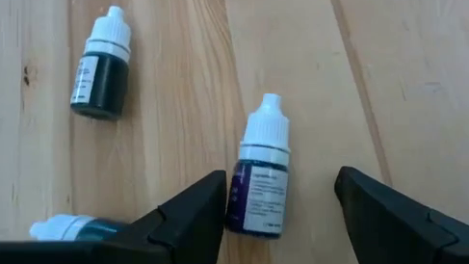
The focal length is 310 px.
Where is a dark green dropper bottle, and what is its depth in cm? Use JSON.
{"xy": [101, 61], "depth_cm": 11.0}
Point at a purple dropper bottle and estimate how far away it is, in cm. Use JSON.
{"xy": [260, 181], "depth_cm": 9.5}
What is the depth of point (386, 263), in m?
0.074
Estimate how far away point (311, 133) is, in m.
0.106
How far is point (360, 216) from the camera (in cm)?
8.8
